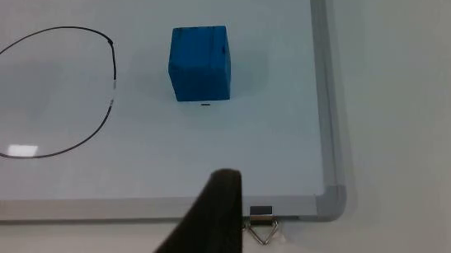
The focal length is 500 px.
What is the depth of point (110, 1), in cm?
55.9
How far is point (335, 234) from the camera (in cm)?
38.3
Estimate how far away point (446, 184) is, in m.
0.404
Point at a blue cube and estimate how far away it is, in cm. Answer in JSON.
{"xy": [200, 63], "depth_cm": 42.4}
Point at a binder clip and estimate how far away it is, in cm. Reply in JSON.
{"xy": [261, 227], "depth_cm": 39.0}
